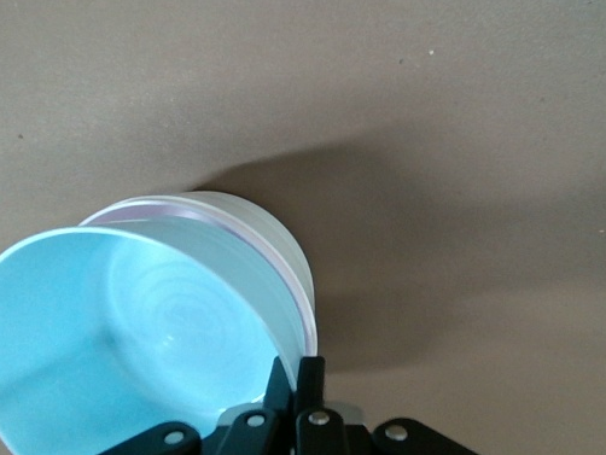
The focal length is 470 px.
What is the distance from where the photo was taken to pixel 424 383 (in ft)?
0.781

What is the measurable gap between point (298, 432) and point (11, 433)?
104 mm

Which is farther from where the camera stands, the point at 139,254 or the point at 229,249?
the point at 139,254

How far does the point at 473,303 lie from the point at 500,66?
106mm

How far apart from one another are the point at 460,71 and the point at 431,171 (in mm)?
43

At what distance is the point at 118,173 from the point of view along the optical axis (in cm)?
23.7

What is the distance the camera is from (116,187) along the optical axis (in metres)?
0.241

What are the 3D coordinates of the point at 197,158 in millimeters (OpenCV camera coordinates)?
(-50, -33, 224)

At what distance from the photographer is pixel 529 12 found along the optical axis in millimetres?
169

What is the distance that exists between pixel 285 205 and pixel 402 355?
96mm

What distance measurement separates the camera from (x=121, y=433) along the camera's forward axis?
7.19 inches

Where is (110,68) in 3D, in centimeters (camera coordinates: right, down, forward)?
(-8.9, -7.4, 21.8)

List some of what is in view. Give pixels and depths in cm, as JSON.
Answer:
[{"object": "pale pink bowl", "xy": [256, 237], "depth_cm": 17.5}, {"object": "light sky-blue bowl", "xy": [123, 332], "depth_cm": 19.1}]

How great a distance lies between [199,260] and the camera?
0.436 ft

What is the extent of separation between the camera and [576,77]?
173 mm

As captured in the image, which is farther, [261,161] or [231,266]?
[261,161]

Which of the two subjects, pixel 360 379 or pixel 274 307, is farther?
pixel 360 379

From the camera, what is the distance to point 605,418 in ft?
0.724
